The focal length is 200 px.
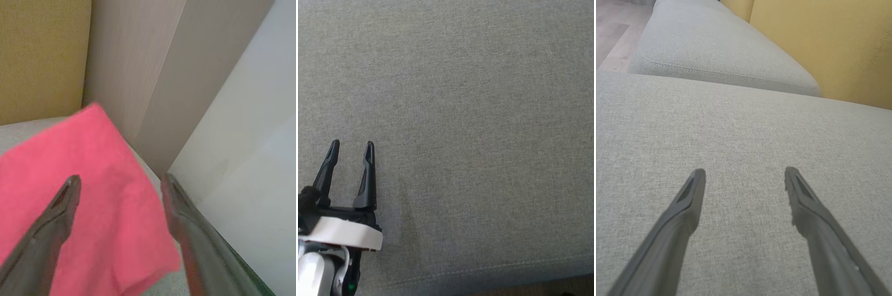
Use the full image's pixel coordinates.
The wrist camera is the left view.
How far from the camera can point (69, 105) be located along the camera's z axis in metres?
0.45

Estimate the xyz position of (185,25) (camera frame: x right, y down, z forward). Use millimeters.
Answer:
(48, -160, 285)

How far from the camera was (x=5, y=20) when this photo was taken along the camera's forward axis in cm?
27.0

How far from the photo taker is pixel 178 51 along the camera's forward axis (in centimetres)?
31.0

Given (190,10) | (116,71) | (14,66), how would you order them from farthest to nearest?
1. (116,71)
2. (14,66)
3. (190,10)

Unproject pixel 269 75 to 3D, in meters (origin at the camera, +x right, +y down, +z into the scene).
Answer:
(0.216, -0.130, 0.406)

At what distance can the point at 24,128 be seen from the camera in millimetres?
300

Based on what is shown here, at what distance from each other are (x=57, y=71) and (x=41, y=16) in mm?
96

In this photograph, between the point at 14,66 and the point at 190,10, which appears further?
the point at 14,66

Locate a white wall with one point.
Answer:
[286, 123]

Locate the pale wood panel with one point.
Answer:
[134, 61]

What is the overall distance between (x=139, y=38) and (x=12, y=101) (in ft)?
0.82

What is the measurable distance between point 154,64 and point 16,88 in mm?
246

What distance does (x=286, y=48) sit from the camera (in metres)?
0.37

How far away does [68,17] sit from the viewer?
0.33 metres

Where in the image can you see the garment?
(18, 196)

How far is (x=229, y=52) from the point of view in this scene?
385 millimetres

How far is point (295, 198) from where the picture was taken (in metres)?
0.41

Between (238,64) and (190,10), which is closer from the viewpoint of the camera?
(190,10)

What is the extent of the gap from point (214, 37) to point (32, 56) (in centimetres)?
29.1
